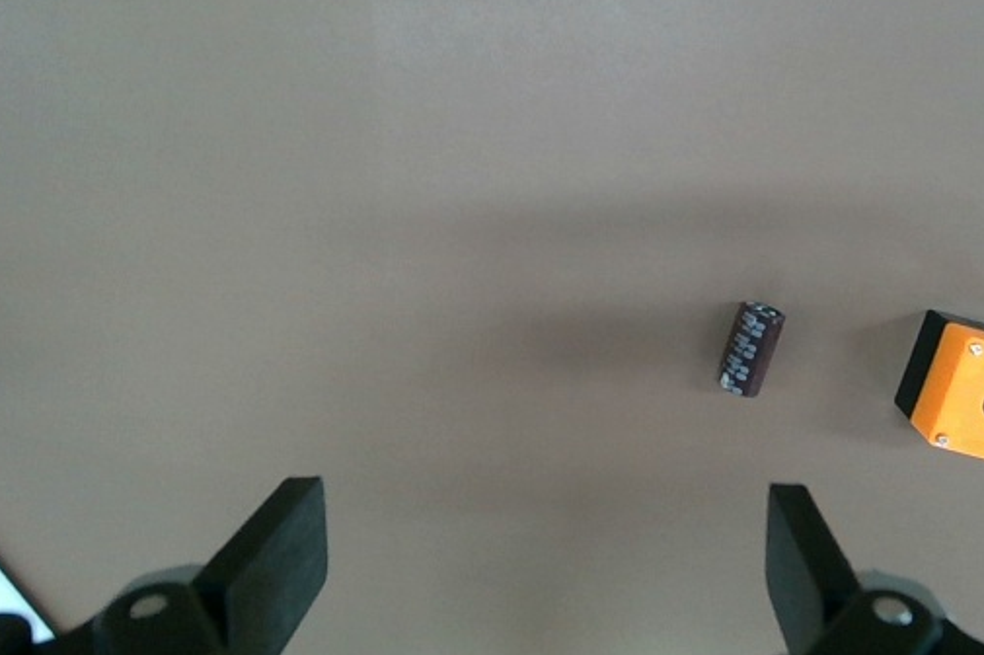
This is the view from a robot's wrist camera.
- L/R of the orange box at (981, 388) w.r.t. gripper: Right.
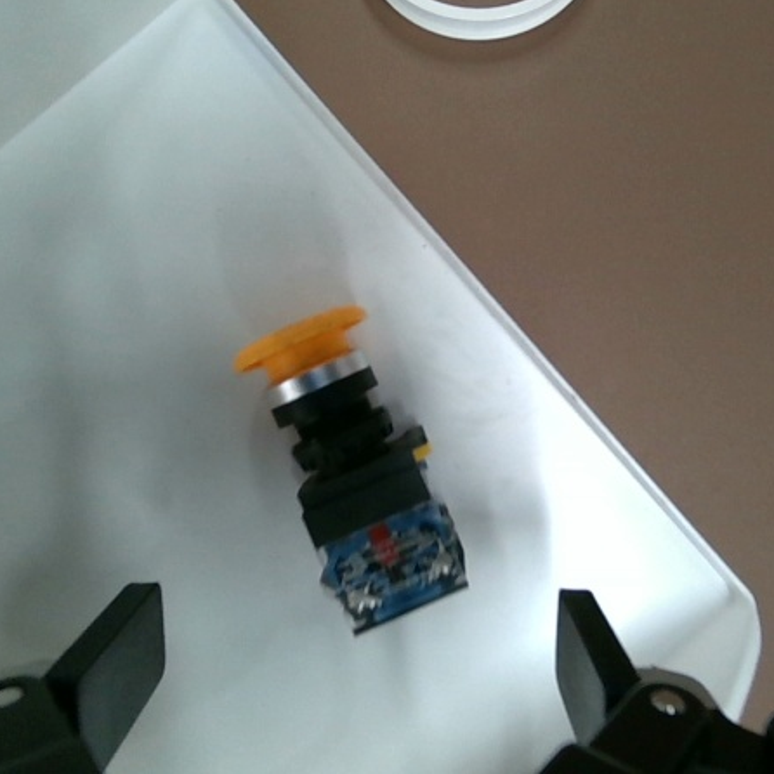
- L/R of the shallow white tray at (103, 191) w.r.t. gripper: Left.
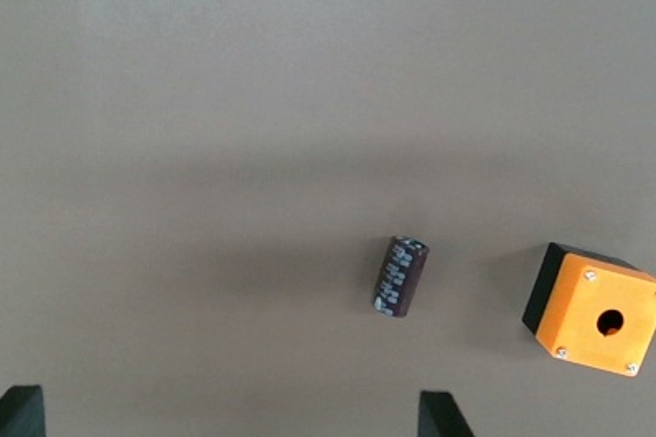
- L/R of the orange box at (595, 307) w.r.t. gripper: Right.
